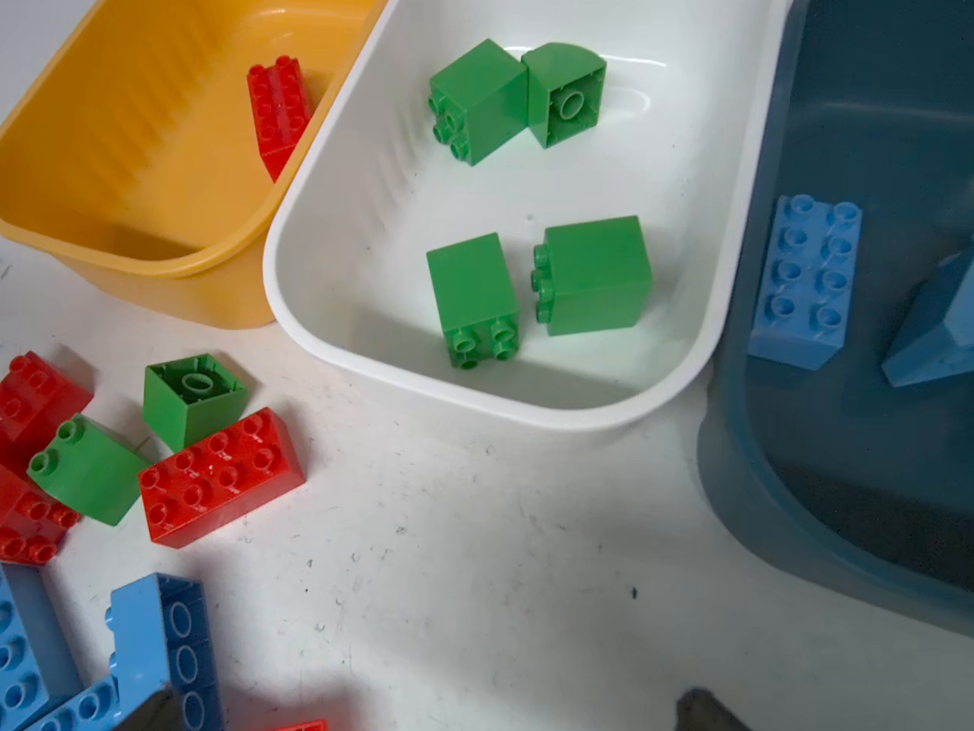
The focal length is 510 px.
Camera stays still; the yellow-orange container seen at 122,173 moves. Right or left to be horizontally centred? Right
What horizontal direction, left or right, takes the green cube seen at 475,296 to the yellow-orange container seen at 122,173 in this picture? Left
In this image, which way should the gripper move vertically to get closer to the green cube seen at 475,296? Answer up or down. Up
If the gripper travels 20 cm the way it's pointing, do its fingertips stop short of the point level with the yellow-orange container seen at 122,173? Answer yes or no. Yes
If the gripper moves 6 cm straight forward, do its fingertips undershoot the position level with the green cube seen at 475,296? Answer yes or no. Yes
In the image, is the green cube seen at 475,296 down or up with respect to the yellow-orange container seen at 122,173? Down
